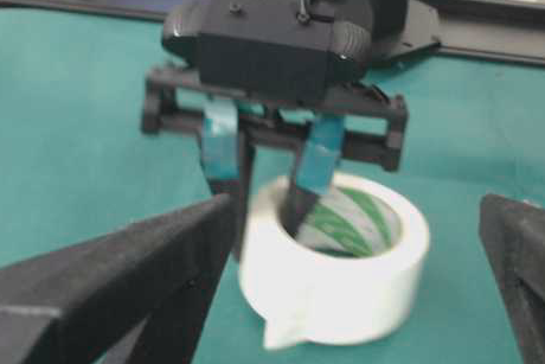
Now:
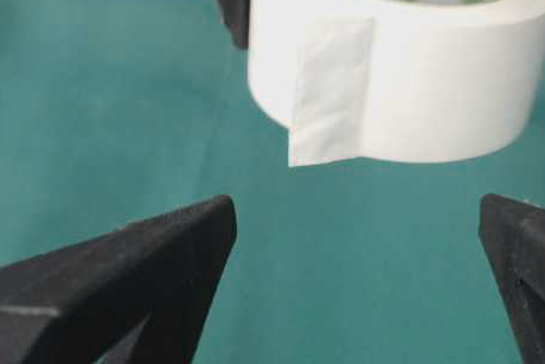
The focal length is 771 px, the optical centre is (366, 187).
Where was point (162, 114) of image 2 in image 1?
[150, 158]
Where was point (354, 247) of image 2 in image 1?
hidden
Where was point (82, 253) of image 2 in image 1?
on the gripper
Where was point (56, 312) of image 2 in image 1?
on the gripper
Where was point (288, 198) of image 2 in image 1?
hidden
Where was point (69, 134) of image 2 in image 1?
[63, 170]
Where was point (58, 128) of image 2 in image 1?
[53, 165]
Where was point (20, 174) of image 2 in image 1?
[16, 202]
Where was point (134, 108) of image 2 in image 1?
[124, 152]
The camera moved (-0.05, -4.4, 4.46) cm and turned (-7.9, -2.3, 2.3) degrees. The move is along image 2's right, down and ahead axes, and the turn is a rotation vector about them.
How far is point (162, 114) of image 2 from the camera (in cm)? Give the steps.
Match in image 1: (150, 158)
Lens distortion: small
Corrected for the turn = (150, 158) rotated by (7.9, 2.3, -2.3) degrees = (177, 59)
Shift in y = 59 - 114 = -55 px
Pixels from centre = 59 - 187 = -128 px
Depth = (focal length * move down - pixels from centre * move ahead) / shift = (771 * (-4.4) - (-128) * 4.46) / (-55) = (-3392.4 - (-570.88)) / (-55) = -2821.52 / (-55) = 51.3 cm
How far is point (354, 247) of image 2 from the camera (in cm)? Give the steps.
Match in image 1: hidden, so can't triangulate
Depth by eye ~ 43.9 cm
